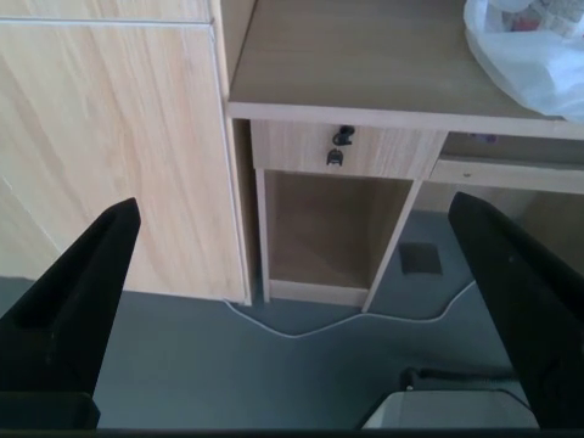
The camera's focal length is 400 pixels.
Pixel (x=38, y=82) or pixel (x=398, y=288): which one is farther away from the camera?
pixel (x=398, y=288)
between pixel (x=286, y=337) and pixel (x=397, y=190) which is further from camera
pixel (x=286, y=337)
Of the two, pixel (x=408, y=400) and pixel (x=359, y=391), which is closest to the camera?
pixel (x=408, y=400)
is pixel (x=299, y=263) further away than 60 cm from cam
yes
Pixel (x=398, y=288) and pixel (x=397, y=190): distance? Use centimetres. Just the number.
46.8
Determine the distance from pixel (x=299, y=263) to pixel (x=408, y=400). Use centimetres. Just the number.
44.3
